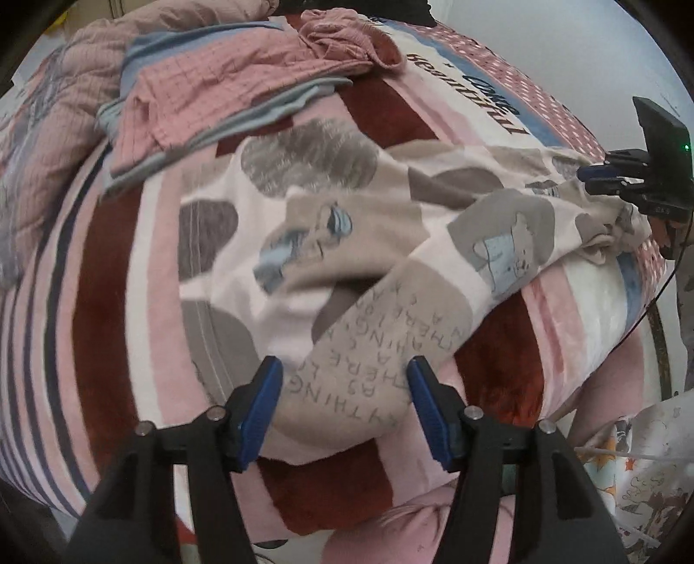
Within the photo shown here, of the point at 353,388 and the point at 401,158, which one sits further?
the point at 401,158

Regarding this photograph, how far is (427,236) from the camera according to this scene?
14.4 cm

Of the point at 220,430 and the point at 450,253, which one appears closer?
the point at 220,430

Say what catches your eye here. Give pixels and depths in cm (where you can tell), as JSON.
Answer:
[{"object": "pants", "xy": [329, 225], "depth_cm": 13.8}, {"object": "striped blanket", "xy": [99, 277]}]

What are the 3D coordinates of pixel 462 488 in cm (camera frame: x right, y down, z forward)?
(2.8, 4.7, 4.6)

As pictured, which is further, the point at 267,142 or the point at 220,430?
the point at 267,142

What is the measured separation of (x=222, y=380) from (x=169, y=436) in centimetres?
6.8

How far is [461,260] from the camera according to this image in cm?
13.3

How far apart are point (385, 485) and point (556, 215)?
0.763 feet

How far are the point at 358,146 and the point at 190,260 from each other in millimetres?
138

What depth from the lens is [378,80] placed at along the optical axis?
0.269 metres

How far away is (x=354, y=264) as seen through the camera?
12.8 centimetres

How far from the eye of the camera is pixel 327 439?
0.107 metres

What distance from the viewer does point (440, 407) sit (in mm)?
78

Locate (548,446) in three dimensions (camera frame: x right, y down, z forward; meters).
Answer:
(0.060, 0.045, 0.051)

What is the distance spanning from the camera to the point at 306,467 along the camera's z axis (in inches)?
4.96

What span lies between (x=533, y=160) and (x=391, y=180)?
0.709ft

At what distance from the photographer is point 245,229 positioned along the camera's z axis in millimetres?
160
